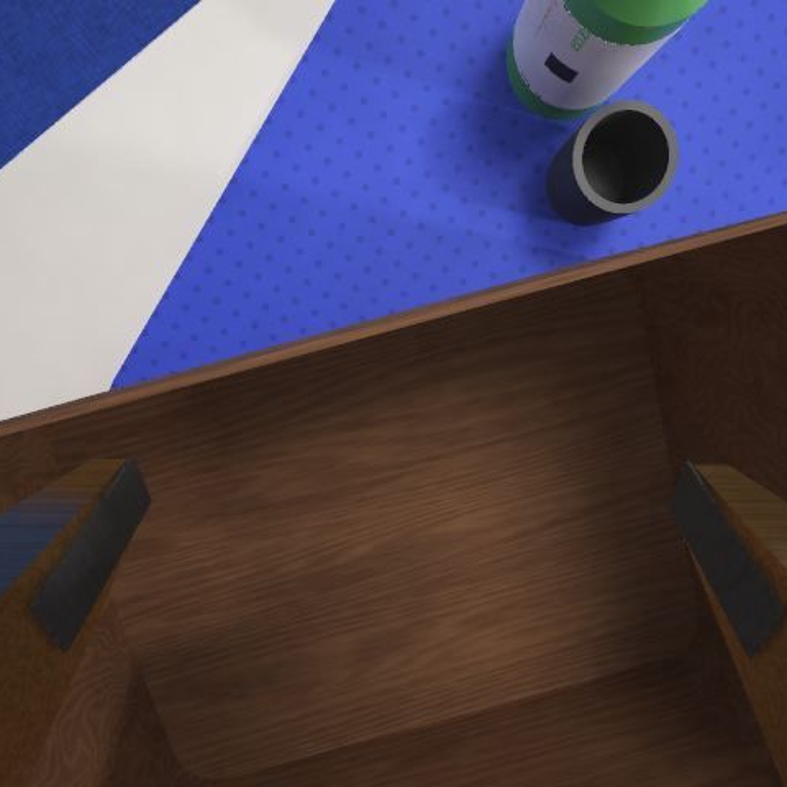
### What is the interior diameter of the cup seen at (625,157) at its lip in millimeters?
38

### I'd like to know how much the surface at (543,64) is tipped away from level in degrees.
90

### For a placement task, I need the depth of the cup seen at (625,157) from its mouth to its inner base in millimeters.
40

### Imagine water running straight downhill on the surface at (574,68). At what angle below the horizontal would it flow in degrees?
90

